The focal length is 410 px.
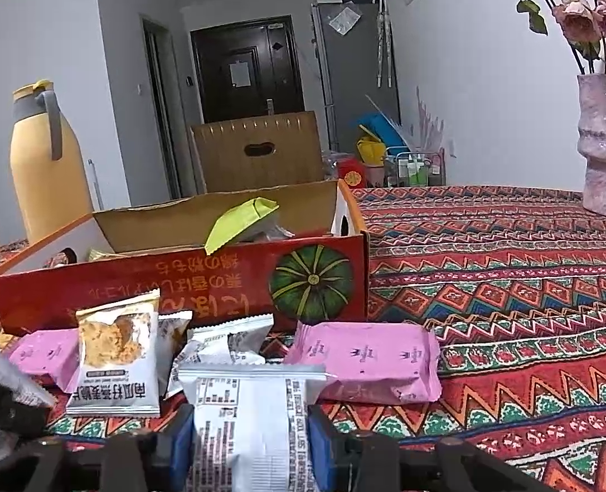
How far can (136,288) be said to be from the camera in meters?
0.286

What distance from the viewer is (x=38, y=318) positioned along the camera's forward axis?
0.298 m

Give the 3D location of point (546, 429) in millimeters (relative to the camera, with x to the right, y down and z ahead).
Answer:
(131, 88, 174)

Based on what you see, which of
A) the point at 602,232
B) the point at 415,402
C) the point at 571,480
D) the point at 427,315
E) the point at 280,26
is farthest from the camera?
the point at 280,26

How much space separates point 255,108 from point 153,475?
4988 mm

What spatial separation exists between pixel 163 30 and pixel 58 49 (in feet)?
4.839

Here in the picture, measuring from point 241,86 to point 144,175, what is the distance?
7.026ft

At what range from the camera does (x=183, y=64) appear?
4.193 m

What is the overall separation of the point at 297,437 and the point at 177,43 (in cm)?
473.6

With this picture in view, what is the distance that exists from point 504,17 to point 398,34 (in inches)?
65.43

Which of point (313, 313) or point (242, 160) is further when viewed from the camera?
point (242, 160)

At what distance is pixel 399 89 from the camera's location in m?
2.910

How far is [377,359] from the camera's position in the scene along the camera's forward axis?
223mm

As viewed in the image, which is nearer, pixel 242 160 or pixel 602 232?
pixel 602 232

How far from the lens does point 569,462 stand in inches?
5.92

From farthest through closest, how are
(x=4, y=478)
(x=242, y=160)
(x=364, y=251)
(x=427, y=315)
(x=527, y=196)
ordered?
(x=242, y=160), (x=527, y=196), (x=427, y=315), (x=364, y=251), (x=4, y=478)

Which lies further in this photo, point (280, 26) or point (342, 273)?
point (280, 26)

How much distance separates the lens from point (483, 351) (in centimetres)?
25.1

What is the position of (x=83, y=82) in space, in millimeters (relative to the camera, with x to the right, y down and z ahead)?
(-1496, -1244, 2514)

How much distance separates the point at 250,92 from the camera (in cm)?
468.8

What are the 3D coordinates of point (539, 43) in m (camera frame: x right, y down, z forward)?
(0.673, -0.595, 0.927)

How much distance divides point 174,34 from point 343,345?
4674 mm

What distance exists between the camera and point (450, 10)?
5.037ft
